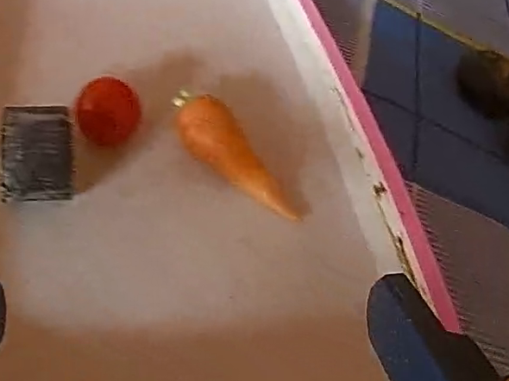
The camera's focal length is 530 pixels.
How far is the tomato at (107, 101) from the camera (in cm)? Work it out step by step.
Real size ~ 2.7 cm
Edges: (107, 76), (107, 148)
Size in pixels = 148 - 76 = 72 px
Distance = focal length * real size / size in pixels = 530 * 2.7 / 72 = 19.9 cm
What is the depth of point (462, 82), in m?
0.284
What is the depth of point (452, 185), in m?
0.232
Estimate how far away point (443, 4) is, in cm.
35.8
